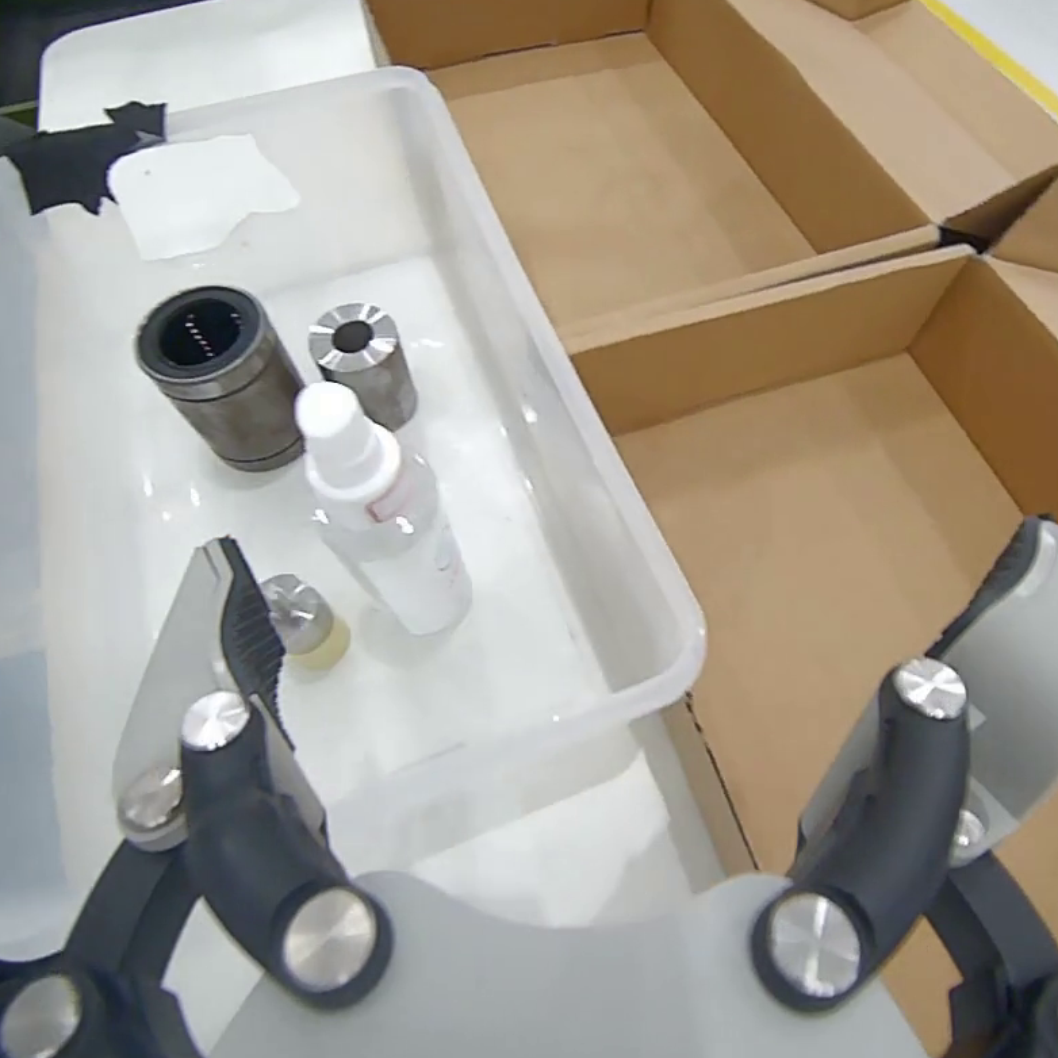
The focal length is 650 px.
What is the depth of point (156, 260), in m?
0.30
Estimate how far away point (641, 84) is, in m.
0.46
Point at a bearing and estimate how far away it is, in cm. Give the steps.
Pixel: (211, 379)
Endpoints: (183, 417), (279, 339)
Apparent size = sqrt((279 - 183)**2 + (417 - 339)**2) = 124 px
Physical size ~ 5.0 cm
Depth = focal length * physical size / apparent size = 650 * 5.0 / 124 = 26.2 cm
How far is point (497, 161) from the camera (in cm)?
41.1
